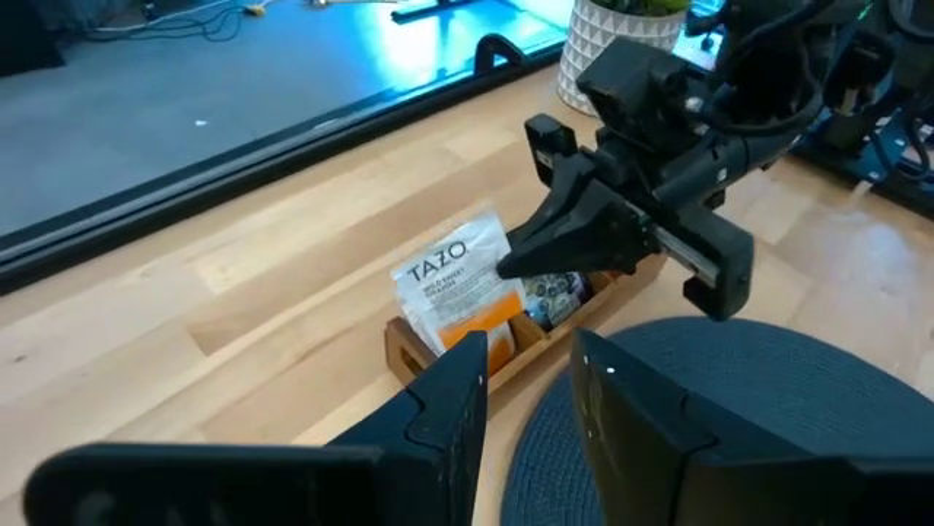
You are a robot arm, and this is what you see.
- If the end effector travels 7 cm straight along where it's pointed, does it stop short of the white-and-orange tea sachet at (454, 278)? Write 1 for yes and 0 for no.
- 1
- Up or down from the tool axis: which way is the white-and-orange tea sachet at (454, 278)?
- down
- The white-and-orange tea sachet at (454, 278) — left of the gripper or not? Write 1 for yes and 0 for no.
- 1
